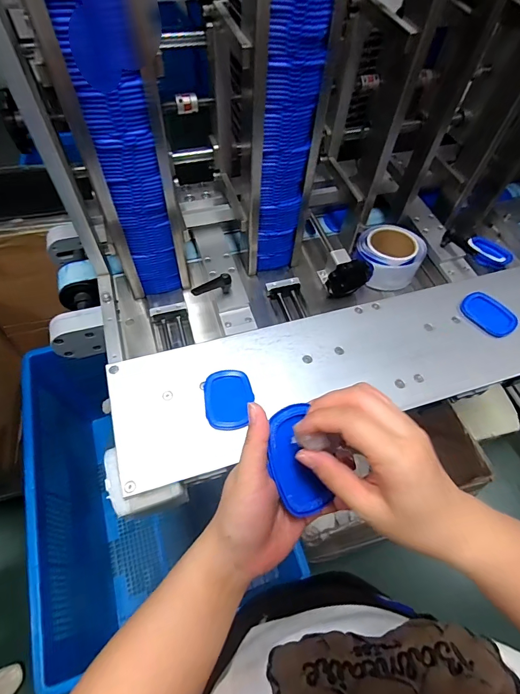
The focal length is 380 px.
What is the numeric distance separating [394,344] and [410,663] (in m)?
0.402

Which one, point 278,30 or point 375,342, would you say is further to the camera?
point 375,342

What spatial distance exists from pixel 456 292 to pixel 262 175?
1.210 feet

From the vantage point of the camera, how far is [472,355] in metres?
0.565

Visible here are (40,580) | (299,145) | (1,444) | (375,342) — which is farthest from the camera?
(1,444)

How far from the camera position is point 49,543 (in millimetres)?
864

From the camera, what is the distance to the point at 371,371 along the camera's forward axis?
528 millimetres

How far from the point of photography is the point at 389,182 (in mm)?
679

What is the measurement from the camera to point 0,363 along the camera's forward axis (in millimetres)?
1026

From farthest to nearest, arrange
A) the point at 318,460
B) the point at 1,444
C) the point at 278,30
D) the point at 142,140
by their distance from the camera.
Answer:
the point at 1,444
the point at 142,140
the point at 278,30
the point at 318,460

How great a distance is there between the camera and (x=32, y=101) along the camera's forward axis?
39.3cm

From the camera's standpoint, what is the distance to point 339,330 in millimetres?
559

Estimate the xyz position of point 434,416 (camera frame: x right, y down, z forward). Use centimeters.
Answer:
(52.9, 21.2, 114.0)

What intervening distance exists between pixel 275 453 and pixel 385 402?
9.0cm

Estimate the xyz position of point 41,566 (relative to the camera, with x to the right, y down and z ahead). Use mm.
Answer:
(-470, 473, 808)

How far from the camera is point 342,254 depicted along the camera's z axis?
0.625 meters

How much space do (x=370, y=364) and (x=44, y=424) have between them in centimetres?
89.3

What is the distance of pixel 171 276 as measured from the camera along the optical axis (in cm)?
62.1

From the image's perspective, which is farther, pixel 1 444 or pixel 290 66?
pixel 1 444

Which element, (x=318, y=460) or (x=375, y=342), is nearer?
(x=318, y=460)

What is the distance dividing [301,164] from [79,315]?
1.386ft

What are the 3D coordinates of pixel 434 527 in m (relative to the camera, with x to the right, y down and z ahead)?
(0.111, 0.114, 0.238)

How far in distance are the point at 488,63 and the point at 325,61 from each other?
1.430 ft
